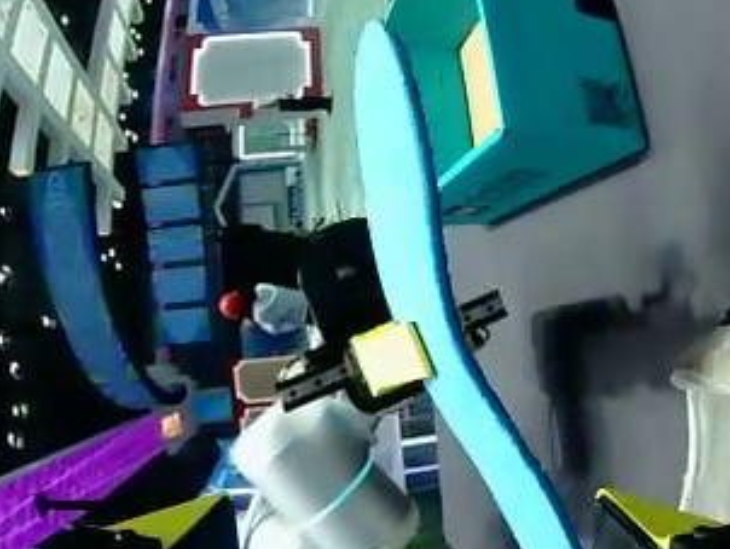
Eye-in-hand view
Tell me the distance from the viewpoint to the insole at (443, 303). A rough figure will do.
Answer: About 16 cm.
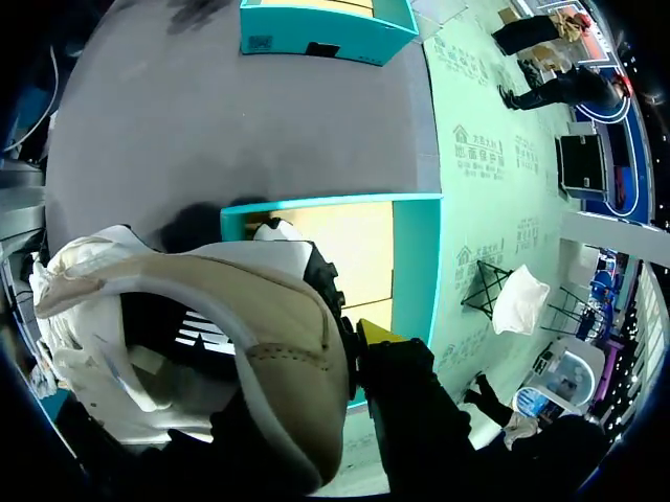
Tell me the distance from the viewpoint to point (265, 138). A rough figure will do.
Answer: About 34 cm.
